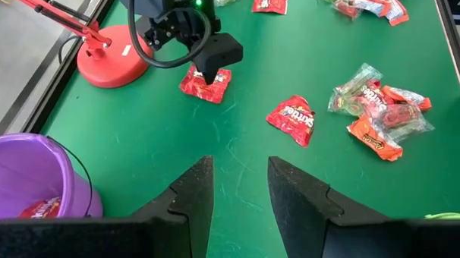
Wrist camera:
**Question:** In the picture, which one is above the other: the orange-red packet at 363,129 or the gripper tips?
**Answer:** the orange-red packet at 363,129

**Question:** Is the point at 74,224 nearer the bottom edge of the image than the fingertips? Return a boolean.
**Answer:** true

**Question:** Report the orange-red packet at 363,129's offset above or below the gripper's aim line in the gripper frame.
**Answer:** 8.0 cm down

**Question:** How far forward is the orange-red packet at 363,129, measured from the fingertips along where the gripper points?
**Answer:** 25.2 cm

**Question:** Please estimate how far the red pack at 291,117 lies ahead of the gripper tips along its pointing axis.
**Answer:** 28.2 cm

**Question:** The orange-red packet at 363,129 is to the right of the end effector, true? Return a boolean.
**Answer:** true

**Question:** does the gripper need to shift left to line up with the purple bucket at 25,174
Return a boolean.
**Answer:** true

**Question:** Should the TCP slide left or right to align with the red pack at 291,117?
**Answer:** right

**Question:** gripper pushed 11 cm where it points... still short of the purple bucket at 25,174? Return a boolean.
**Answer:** true

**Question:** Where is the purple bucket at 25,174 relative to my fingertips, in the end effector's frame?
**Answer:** 26.9 cm left, 11.9 cm down, 18.4 cm forward

